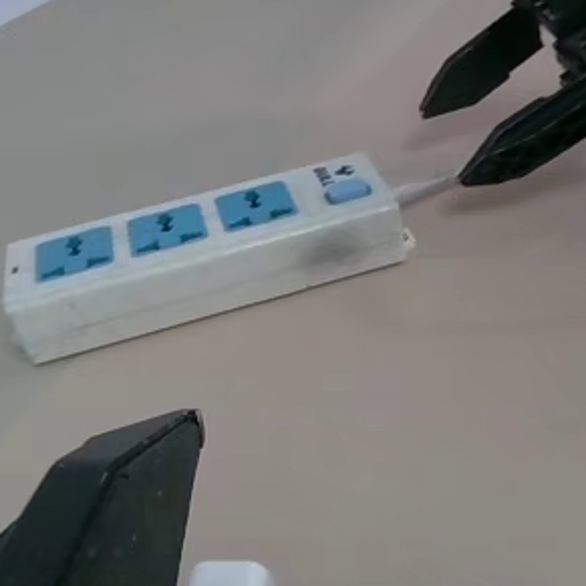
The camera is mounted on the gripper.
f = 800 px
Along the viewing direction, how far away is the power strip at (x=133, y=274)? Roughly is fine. About 13 in
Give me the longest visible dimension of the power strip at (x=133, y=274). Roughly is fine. About 6 in
